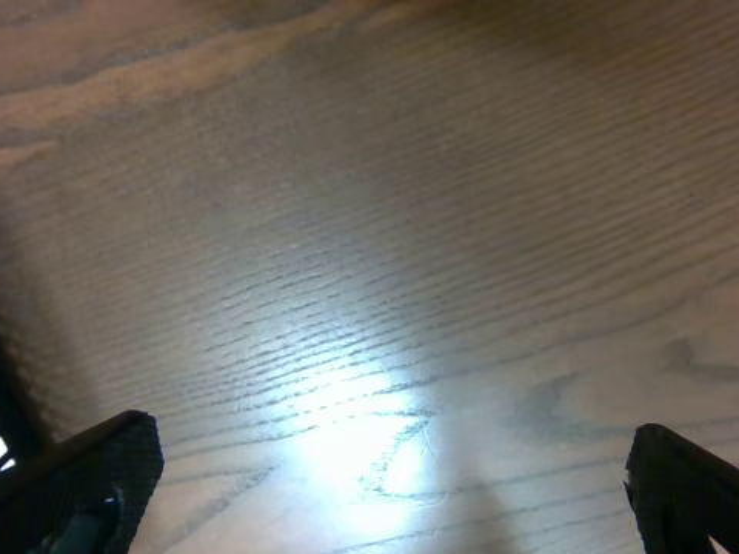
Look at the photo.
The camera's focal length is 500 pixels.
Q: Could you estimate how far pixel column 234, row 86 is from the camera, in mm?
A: 211 mm
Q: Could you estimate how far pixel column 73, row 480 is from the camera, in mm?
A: 75 mm
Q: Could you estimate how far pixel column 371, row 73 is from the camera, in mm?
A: 208 mm
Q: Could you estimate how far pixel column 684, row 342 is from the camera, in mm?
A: 238 mm
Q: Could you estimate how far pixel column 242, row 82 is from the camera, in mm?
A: 211 mm
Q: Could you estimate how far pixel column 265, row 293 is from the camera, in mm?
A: 237 mm
